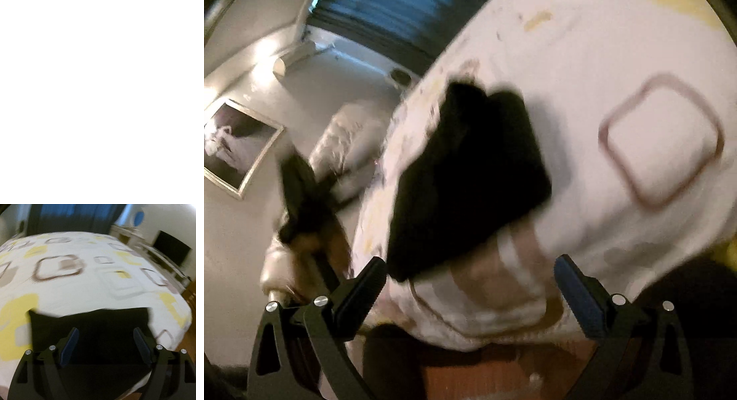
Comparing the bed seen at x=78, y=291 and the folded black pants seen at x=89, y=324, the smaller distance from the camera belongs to the folded black pants.
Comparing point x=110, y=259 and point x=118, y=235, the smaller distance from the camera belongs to point x=110, y=259.
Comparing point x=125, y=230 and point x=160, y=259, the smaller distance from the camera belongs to point x=160, y=259.
